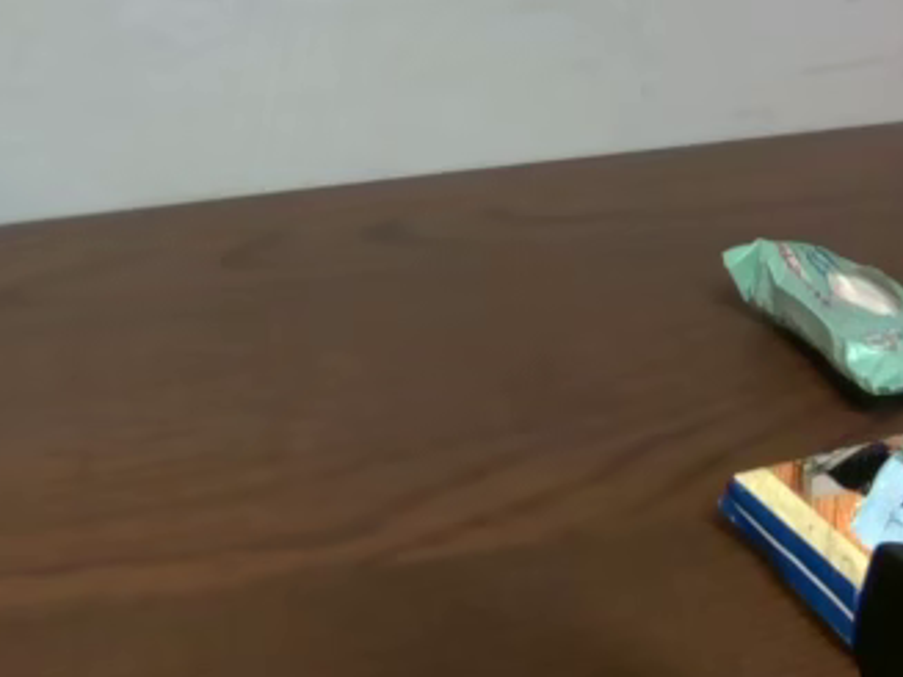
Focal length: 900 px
The pale green packet at pixel <829, 297>, left or right of the fingertips, and how much? (Unit: millimetres) Leave out the unit. Count right as positive.
=> 199
What is the projected distance from the fingertips to the pale green packet at pixel <829, 297> along the approach direction? (Unit: millimetres) Leave out the unit.
=> 303
